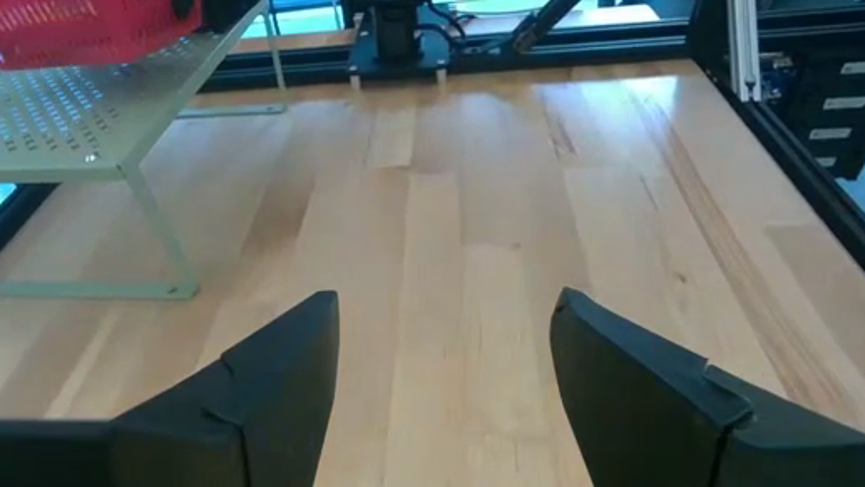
> Would cropping away the left half of the photo leave the part of the red basket @ (81,14) in it?
No
> If the red basket @ (81,14) were knocked straight sideways toward the closer of the photo's left and right edges, which edge would it head for, right or left?
Left
